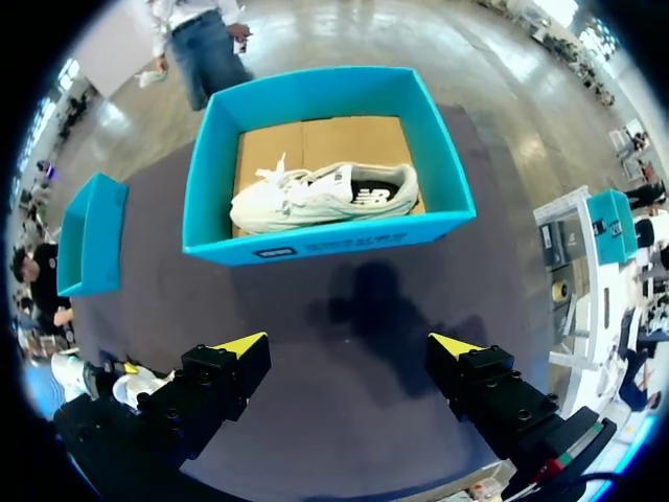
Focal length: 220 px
- What margin of depth does the spot at pixel (251, 140) have over the spot at pixel (201, 186)?
A) 0.127m B) 0.553m C) 0.265m D) 0.061m
- A
- Now find how far the spot at pixel (251, 140) is from the spot at pixel (422, 115).
A) 0.509m B) 0.341m
- B
- If you measured from the camera, would the spot at pixel (232, 226) or the spot at pixel (422, 115) be closer?
A) the spot at pixel (422, 115) B) the spot at pixel (232, 226)
- A
- 0.4m: is the spot at pixel (190, 195) farther than that from the camera?
A) No B) Yes
- A
- the depth at the spot at pixel (394, 256)?
A) 0.368m B) 0.168m C) 0.077m
- A
- How far off is the spot at pixel (190, 195) from the spot at pixel (201, 186)?
A) 0.010m B) 0.006m C) 0.018m D) 0.033m
- D
- How far from the spot at pixel (394, 256) is the spot at pixel (232, 226)?
A) 0.489m B) 0.180m C) 0.297m
- C
- In this picture, how far from the camera is the spot at pixel (295, 81)?
A) 1.836m B) 0.528m C) 0.283m D) 0.985m
- C
